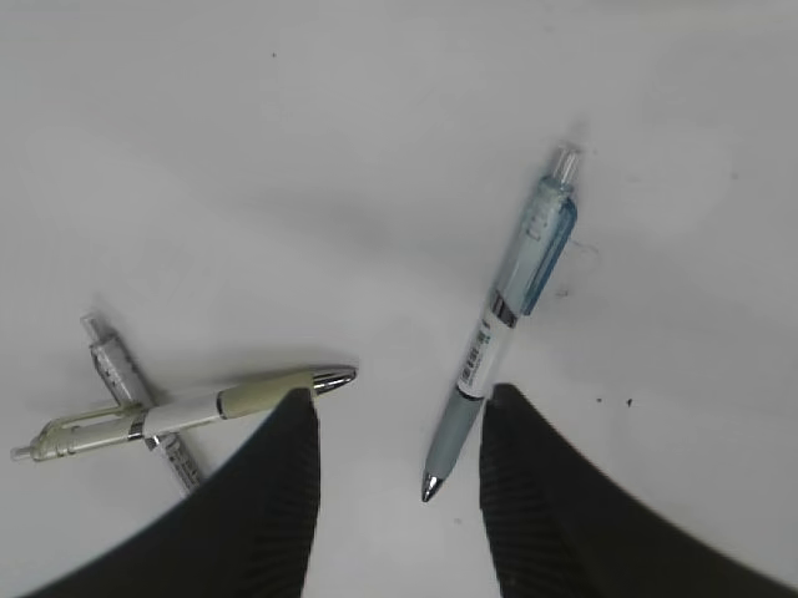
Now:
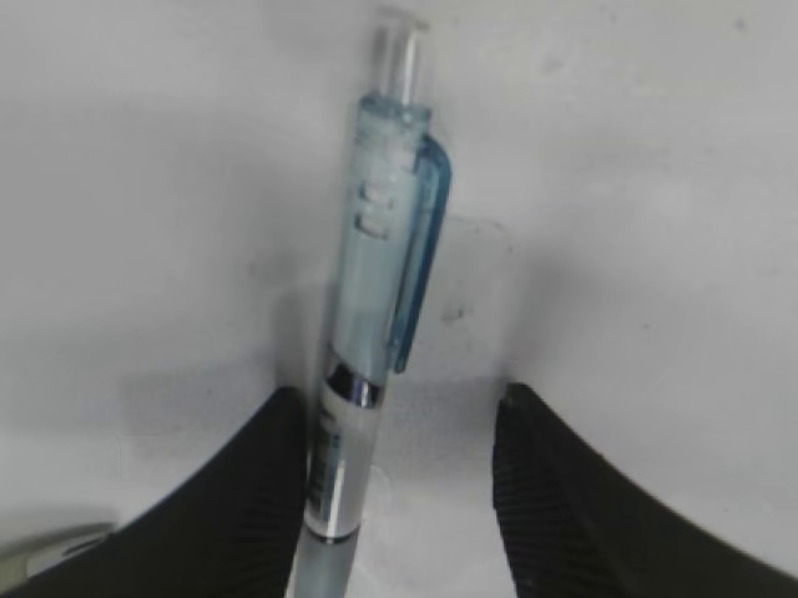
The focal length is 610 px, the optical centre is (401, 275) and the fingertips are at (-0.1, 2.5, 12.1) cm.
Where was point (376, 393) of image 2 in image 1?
[513, 320]
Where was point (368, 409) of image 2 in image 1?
[508, 327]
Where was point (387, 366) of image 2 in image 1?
[521, 309]
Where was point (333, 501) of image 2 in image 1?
[476, 374]
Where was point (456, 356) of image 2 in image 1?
[557, 313]
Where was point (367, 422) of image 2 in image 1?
[506, 334]
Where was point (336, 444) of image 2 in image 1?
[487, 341]
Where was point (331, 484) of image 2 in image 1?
[478, 363]
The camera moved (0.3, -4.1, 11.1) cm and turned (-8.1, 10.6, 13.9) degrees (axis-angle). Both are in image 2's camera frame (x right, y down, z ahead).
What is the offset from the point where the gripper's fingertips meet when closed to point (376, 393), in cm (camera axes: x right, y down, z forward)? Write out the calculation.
In image 1: (513, 320)
Lens distortion: small
Corrected for the turn = (513, 320) rotated by (8.1, -10.6, -13.9) degrees = (397, 220)
Disparity in y = 220 - 393 = -173 px
Pixels from centre = 220 - 275 = -55 px
Depth = (focal length * move down - pixels from centre * move ahead) / disparity = (610 * (-4.1) - (-55) * 11.1) / (-173) = (-2501 - (-610.5)) / (-173) = -1890.5 / (-173) = 10.9 cm
Right of the camera = (x - centre x) * depth / focal length = (376 - 401) * 10.9 / 610 = -0.4 cm
Down from the camera = (y - centre y) * depth / focal length = (393 - 275) * 10.9 / 610 = 2.1 cm
Offset = (right, down, depth) - fingertips = (-0.4, 2.1, 10.9) - (-0.1, 2.5, 12.1) = (-0.3, -0.4, -1.2) cm
Between the fingers? yes
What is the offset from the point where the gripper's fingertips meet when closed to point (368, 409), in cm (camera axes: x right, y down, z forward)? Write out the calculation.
In image 1: (508, 327)
Lens distortion: small
Corrected for the turn = (508, 327) rotated by (8.1, -10.6, -13.9) degrees = (394, 228)
Disparity in y = 228 - 409 = -181 px
Pixels from centre = 228 - 275 = -47 px
Depth = (focal length * move down - pixels from centre * move ahead) / disparity = (610 * (-4.1) - (-47) * 11.1) / (-181) = (-2501 - (-521.7)) / (-181) = -1979.3 / (-181) = 10.9 cm
Right of the camera = (x - centre x) * depth / focal length = (368 - 401) * 10.9 / 610 = -0.6 cm
Down from the camera = (y - centre y) * depth / focal length = (409 - 275) * 10.9 / 610 = 2.4 cm
Offset = (right, down, depth) - fingertips = (-0.6, 2.4, 10.9) - (-0.1, 2.5, 12.1) = (-0.5, -0.1, -1.2) cm
Between the fingers? yes
